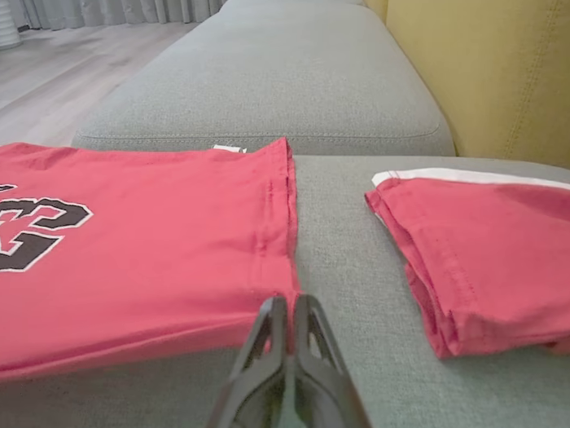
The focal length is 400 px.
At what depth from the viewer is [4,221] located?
265mm

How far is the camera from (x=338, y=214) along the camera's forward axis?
28.9 centimetres

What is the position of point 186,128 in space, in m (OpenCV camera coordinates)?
(-0.131, -0.111, 0.556)

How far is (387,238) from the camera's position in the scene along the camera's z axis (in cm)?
26.1

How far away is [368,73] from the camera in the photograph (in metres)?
0.671

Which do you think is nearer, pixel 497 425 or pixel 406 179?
pixel 497 425

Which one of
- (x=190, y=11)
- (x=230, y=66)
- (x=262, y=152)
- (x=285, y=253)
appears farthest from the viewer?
(x=190, y=11)

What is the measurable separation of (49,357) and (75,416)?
3.0 cm

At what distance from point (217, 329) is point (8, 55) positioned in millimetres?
3292

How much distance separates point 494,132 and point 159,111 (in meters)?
0.440

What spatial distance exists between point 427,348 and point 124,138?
49.5 centimetres

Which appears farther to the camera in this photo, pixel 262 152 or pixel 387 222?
pixel 262 152

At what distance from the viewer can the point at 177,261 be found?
0.212m

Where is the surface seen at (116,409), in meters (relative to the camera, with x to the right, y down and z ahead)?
(-0.073, 0.083, 0.161)

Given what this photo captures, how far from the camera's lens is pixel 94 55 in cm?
256.0

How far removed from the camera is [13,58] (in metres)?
2.639

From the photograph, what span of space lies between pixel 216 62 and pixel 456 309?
65.4 cm

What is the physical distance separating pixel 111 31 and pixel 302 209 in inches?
138.45

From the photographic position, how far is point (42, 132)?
4.989ft

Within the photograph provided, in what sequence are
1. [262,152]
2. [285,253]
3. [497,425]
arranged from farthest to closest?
1. [262,152]
2. [285,253]
3. [497,425]

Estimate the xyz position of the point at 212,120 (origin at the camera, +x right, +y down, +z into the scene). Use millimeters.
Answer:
(-96, -123, 560)

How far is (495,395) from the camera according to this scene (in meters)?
0.166
